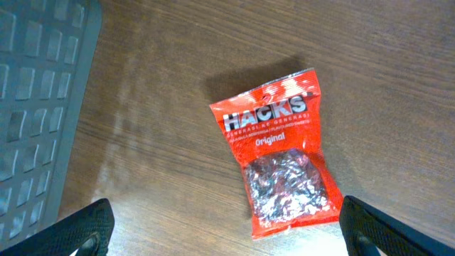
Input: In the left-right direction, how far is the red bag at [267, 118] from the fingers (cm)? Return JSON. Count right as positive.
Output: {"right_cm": 4.2}
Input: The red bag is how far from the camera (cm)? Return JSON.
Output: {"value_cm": 24.3}
